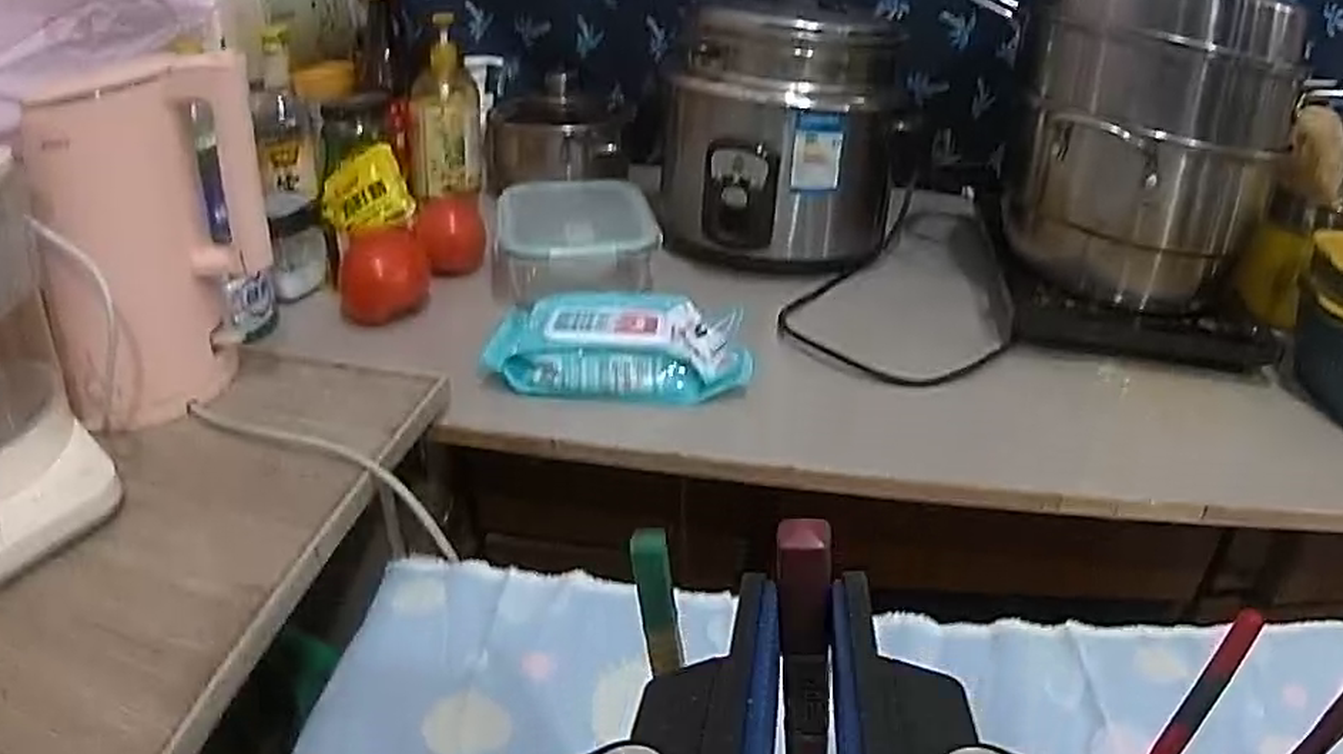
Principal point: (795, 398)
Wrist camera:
Assuming the axes x right, y down, z forward, what is the location of the rice cooker in centimeters relative to the camera?
-2.3, -21.3, 80.0
